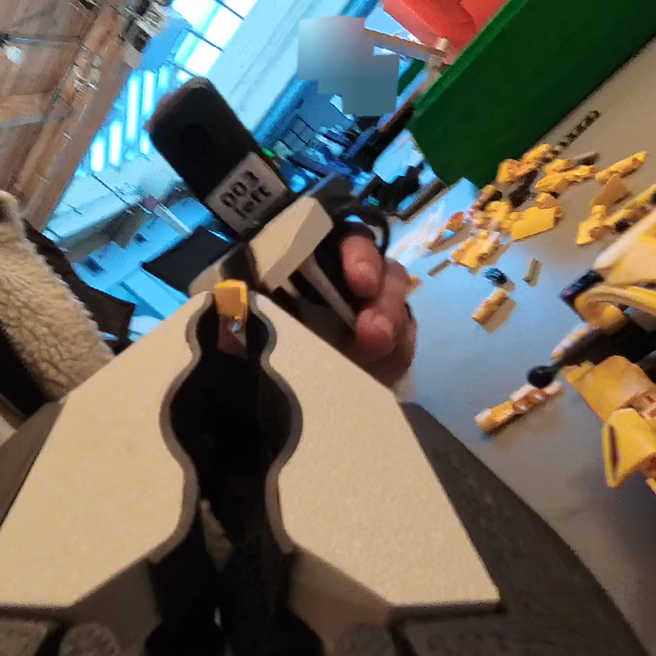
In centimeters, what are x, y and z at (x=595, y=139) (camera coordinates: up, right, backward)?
(13.6, 18.8, -44.7)

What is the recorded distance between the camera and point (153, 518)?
6.9 centimetres

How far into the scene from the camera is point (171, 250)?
1.332m

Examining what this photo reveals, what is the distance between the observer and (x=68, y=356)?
0.299m

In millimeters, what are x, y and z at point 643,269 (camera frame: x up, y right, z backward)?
(13, 70, -141)

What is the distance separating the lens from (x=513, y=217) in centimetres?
43.9

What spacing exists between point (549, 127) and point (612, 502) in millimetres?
457

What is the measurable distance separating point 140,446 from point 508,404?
21.4 cm

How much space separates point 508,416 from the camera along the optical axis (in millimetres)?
258

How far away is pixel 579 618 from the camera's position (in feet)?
0.218

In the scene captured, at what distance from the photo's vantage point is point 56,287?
31.5 centimetres

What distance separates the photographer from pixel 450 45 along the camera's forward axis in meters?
1.054

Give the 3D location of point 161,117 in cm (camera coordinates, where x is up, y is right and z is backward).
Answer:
(11.0, -9.1, -27.6)

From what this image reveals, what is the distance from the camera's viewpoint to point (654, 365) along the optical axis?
15.9 centimetres
